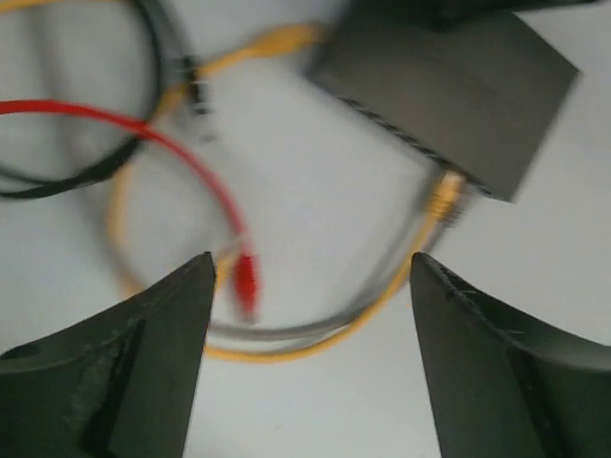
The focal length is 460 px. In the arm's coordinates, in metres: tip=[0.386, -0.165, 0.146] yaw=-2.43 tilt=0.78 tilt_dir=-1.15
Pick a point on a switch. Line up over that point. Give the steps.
Switch: pixel (454, 79)
Where the gripper would land: (251, 212)
Error right in the picture ≈ 0.120 m
Error up in the picture ≈ 0.078 m
Picture right, in the arm's axes = (cos(yaw), sin(yaw)) = (cos(-2.43), sin(-2.43)) = (-0.757, -0.653)
Picture up, in the arm's axes = (-sin(yaw), cos(yaw)) = (0.653, -0.757)
Move = error right × picture right + error up × picture up = 0.120 × (-0.757, -0.653) + 0.078 × (0.653, -0.757) = (-0.040, -0.137) m
Target = tip + move = (0.386, -0.165) + (-0.040, -0.137) = (0.346, -0.302) m
Length of the move = √((-0.040)² + (-0.137)²) = 0.143 m
Lined up already (within 0.02 m)? 0.143 ≥ 0.02, so no
